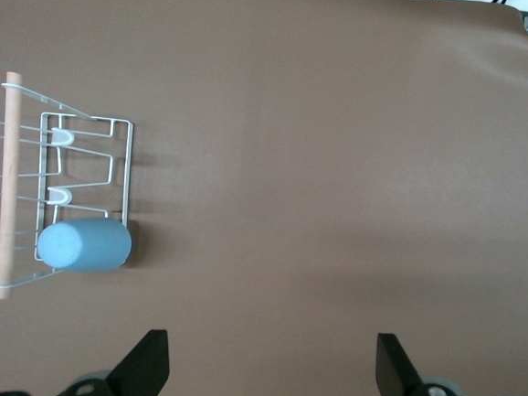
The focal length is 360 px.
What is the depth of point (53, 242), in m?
0.407
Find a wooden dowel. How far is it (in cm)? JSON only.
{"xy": [12, 179], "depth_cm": 38.5}
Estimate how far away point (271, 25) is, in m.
0.559
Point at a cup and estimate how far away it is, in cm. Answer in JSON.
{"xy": [85, 244], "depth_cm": 41.5}
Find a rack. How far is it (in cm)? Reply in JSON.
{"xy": [120, 160], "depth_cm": 55.3}
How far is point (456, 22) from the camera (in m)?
0.583
